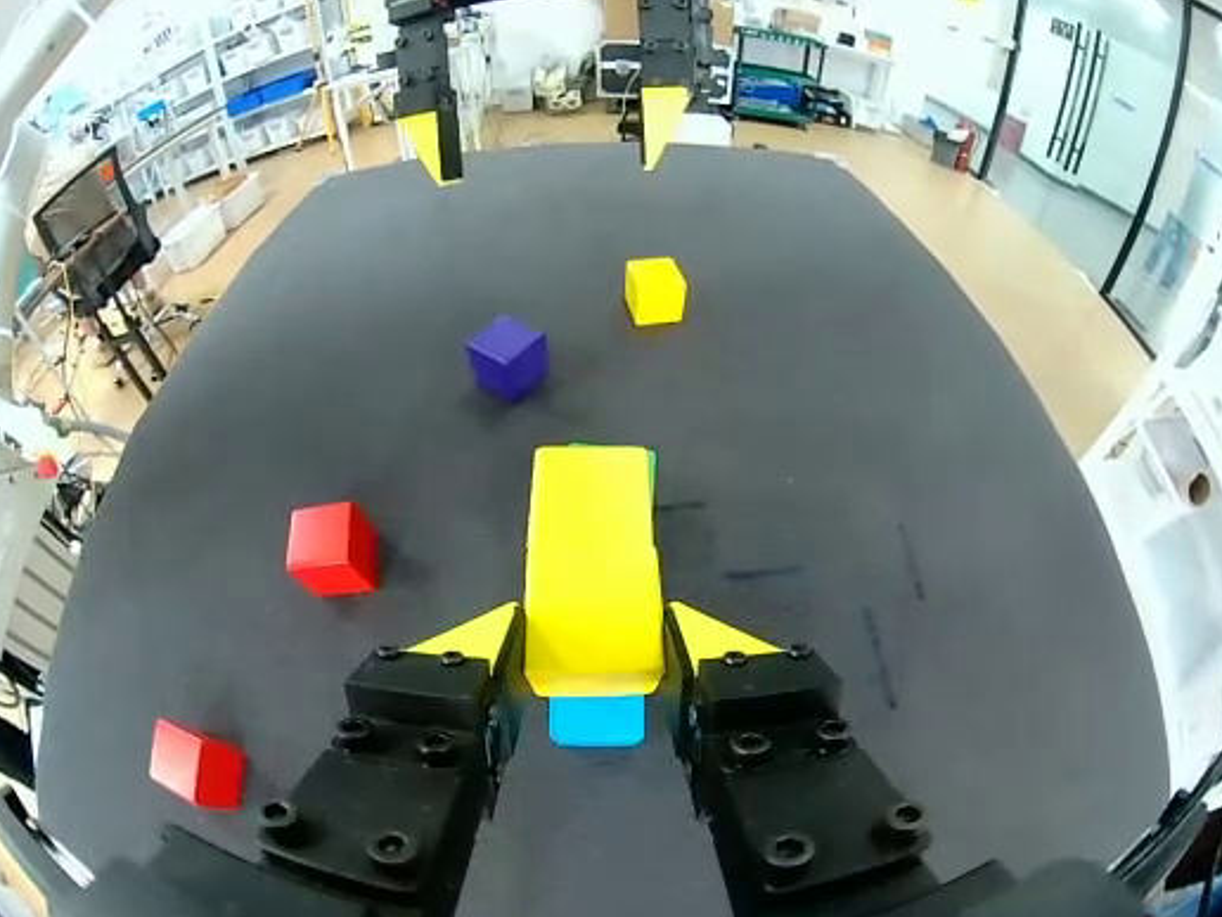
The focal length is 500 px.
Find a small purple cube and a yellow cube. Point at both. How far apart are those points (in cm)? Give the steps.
Small purple cube: pixel (510, 351), depth ≈ 24.8 cm
Yellow cube: pixel (652, 280), depth ≈ 29.2 cm
Gap in the image plane ≈ 9.1 cm
Depth gap = 29.2 − 24.8 = 4.4 cm
Total distance = √(gap in the image plane² + depth gap²) = √(9.1² + 4.4²) = 10.1 cm
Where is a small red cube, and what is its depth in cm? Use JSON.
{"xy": [330, 546], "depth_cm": 17.6}
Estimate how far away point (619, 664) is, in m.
0.092
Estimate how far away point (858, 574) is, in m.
0.200
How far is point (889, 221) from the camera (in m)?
0.433
